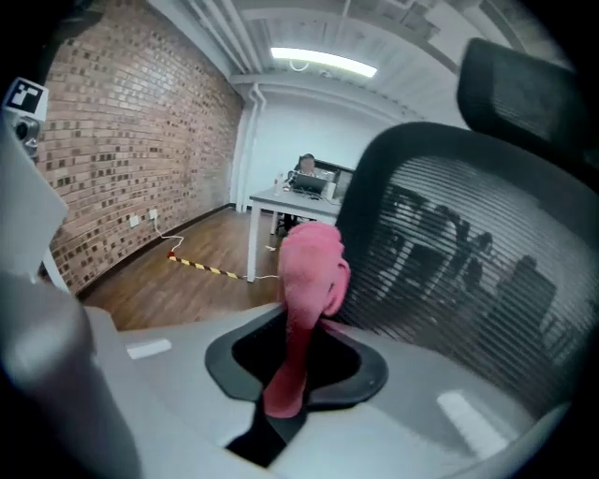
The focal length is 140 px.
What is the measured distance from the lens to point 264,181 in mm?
2677

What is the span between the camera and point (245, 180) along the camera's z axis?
8.424 ft

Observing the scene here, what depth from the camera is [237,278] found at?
115.8 centimetres

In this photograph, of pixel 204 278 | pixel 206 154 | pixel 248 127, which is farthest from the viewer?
pixel 248 127

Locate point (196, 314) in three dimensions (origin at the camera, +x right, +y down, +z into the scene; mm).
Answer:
(-694, 526, 743)

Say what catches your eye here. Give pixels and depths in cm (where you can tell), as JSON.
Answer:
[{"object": "brick wall", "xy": [132, 141]}, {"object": "cloth", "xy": [309, 272], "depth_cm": 7.8}]

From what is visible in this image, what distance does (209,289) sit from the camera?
37.84 inches

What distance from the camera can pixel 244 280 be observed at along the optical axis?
1160mm

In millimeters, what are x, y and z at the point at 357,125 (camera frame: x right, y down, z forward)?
(1113, -2119, 2180)

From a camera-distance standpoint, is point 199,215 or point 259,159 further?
point 259,159

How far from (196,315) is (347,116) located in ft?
11.517

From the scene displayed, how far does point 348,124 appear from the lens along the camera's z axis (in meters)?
2.191

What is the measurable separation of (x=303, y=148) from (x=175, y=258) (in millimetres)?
2650

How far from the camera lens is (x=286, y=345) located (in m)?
0.088

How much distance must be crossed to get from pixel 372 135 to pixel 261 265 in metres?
3.017

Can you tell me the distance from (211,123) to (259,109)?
3.446ft

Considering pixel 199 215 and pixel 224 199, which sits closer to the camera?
pixel 199 215

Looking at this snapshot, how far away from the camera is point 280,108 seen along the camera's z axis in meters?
2.107
